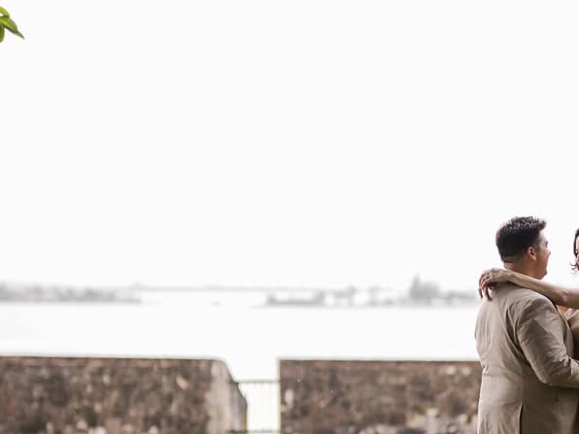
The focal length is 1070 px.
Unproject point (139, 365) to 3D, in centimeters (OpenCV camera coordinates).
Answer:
(-252, 251, 1809)

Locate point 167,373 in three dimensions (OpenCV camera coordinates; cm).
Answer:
(-203, 263, 1798)

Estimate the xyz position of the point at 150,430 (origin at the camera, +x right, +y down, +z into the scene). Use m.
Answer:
(-2.32, 3.57, 17.84)

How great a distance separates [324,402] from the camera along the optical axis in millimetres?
17382

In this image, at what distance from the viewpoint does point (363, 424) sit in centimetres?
1720

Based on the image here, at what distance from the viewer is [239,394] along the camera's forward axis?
60.5 ft

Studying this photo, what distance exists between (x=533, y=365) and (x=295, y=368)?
12832 mm

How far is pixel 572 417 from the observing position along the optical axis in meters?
5.07

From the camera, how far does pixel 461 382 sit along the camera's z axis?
16.9m

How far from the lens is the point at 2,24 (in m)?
5.98

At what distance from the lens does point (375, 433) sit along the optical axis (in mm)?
17104

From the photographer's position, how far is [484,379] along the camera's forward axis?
5.40 metres

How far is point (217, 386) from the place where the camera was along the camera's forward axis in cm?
1782
